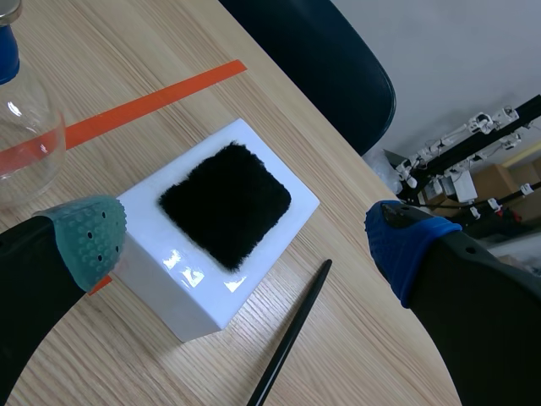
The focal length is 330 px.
Q: Camera distance of pixel (179, 339)? Reply in plain English.
A: Close to 27.2 centimetres.
Q: depth of pixel (197, 392)
Reply in plain English.
A: Around 26.2 centimetres.
Q: which is nearer, pixel (525, 110) or pixel (411, 277)
Reply in plain English.
A: pixel (411, 277)
Q: Determine whether pixel (40, 288) or pixel (431, 88) is closer to the camera. Reply in plain English.
A: Pixel (40, 288) is in front.
Q: From this vantage point, how far off is pixel (105, 139)? Reply in plain English.
A: 31.2 centimetres or so.
Q: Could you tell me how far apart pixel (411, 277) and pixel (197, 392) really are? Reply in plain English.
A: That's roughly 23.6 centimetres.
Q: Please give distance of pixel (105, 139) from pixel (40, 288). Reply in plain English.
A: My estimate is 26.4 centimetres.
